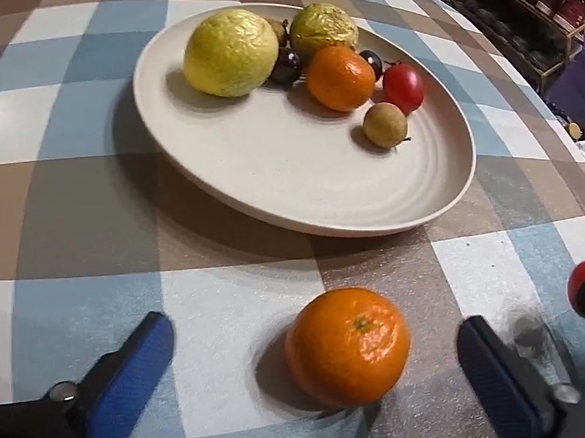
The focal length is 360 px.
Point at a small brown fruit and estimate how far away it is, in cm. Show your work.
Position in the image: (384, 124)
Opposite edges: (368, 109), (401, 142)
Apparent span = sqrt((401 - 368)^2 + (142 - 109)^2) = 47 px
Real span: about 2.6 cm
Depth = focal length * real span / apparent span = 360 * 2.6 / 47 = 19.9 cm
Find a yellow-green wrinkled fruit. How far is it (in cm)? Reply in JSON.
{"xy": [324, 29], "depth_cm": 20.7}
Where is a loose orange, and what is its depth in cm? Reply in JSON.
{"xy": [348, 345], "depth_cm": 10.3}
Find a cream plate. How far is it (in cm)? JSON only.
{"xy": [324, 180], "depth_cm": 18.3}
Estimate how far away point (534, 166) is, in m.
0.272
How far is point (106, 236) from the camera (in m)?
0.134
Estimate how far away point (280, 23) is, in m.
0.220
